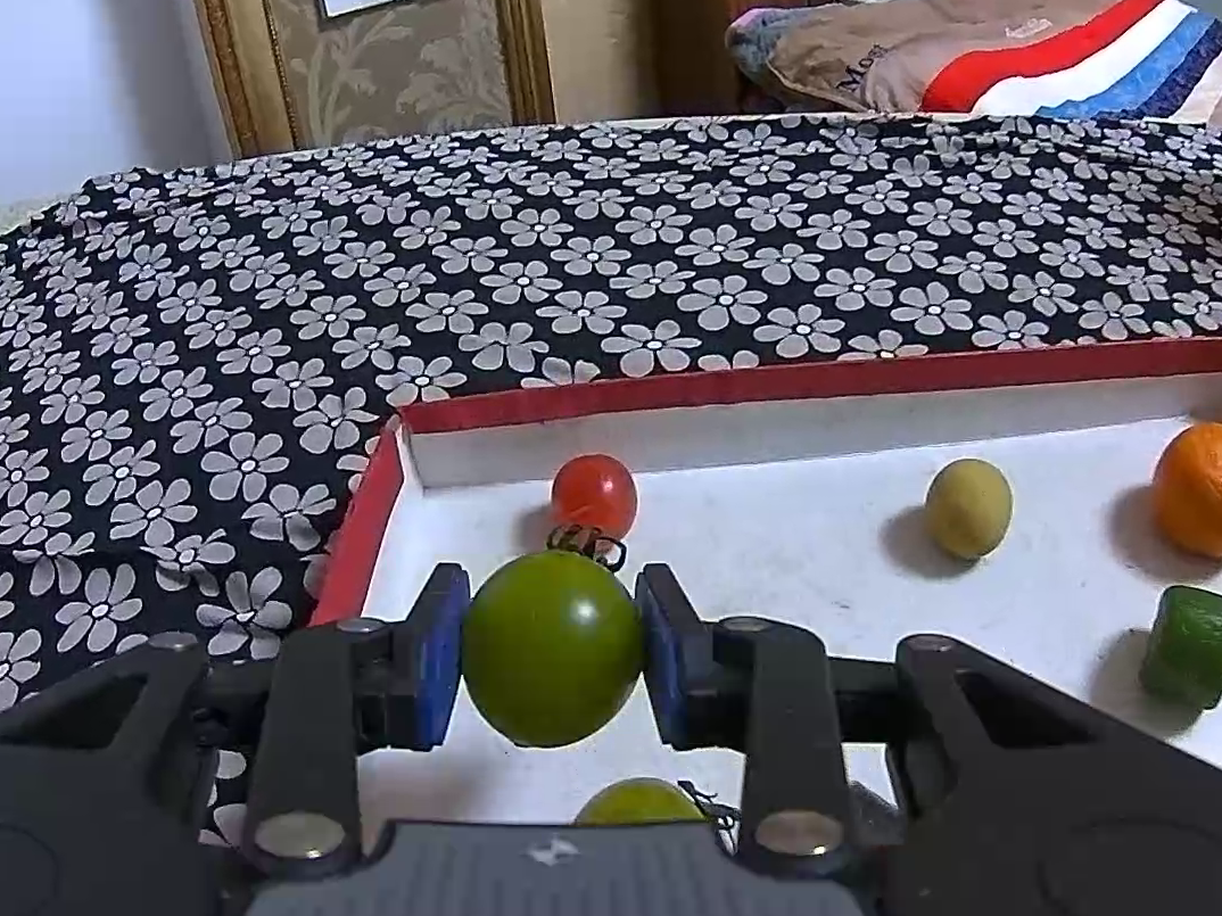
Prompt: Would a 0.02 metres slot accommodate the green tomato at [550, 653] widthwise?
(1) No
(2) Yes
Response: 1

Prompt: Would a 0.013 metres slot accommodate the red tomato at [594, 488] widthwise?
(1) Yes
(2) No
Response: 2

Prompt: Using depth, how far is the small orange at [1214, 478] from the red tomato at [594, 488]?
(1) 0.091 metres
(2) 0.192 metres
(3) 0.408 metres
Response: 2

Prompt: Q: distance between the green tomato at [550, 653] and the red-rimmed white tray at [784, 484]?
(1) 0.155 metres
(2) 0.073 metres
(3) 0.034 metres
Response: 1

